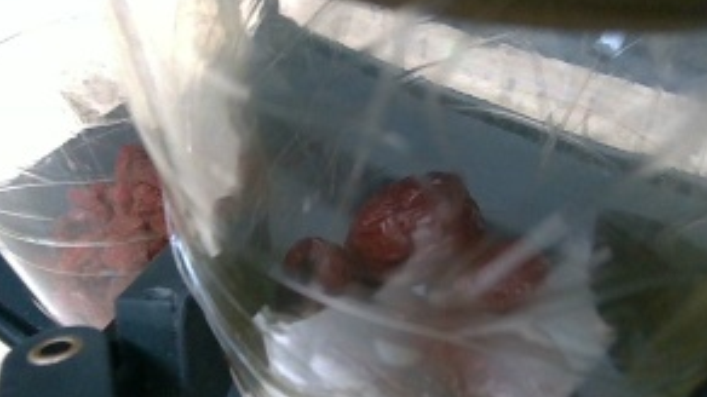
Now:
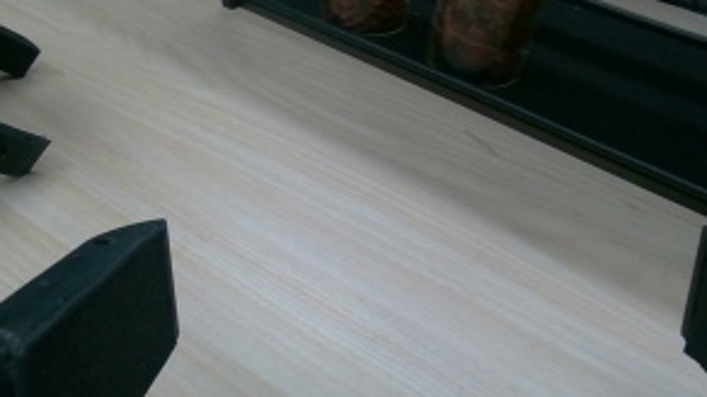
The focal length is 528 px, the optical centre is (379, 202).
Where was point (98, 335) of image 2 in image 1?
on the gripper
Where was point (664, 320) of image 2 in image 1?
out of view
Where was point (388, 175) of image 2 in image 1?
out of view
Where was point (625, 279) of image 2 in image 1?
out of view
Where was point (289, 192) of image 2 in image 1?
out of view
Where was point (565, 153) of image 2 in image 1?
out of view
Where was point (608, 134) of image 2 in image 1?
out of view
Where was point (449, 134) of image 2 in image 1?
out of view
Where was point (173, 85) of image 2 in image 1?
out of view
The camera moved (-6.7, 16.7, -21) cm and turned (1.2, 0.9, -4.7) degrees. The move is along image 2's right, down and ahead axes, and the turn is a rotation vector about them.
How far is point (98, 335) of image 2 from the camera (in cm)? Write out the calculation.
Same point in image 1: it moves with the camera, so can't triangulate
Depth by eye ≈ 6.8 cm
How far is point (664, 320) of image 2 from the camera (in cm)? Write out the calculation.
Same point in image 1: out of view, so can't triangulate
Depth by eye ≈ 24.3 cm
